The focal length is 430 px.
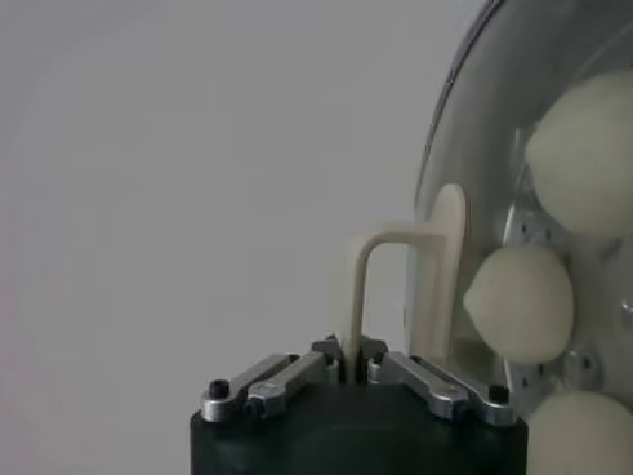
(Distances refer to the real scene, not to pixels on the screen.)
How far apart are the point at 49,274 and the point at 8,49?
0.777 ft

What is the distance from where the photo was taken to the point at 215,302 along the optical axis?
19.86 inches

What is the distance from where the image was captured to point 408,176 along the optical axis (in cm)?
48.5

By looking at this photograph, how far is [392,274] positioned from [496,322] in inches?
10.05

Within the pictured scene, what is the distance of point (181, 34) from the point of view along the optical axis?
44.2cm

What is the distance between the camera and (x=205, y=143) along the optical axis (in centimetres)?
46.5

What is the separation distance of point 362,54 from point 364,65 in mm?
11

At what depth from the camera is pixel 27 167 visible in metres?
0.461

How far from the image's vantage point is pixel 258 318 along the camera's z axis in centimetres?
51.1

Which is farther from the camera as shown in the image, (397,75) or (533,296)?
(397,75)

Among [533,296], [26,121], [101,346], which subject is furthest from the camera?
[101,346]

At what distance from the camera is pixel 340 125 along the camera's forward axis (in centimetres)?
47.0

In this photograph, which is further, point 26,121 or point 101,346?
point 101,346

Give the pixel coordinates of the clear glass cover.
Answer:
(490, 155)

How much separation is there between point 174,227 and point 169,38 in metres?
0.199

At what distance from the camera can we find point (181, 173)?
0.470 meters

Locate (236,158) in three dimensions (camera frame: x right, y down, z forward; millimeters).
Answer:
(-87, -87, 470)

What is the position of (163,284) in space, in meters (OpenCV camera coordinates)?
(-0.177, 0.054, 0.496)
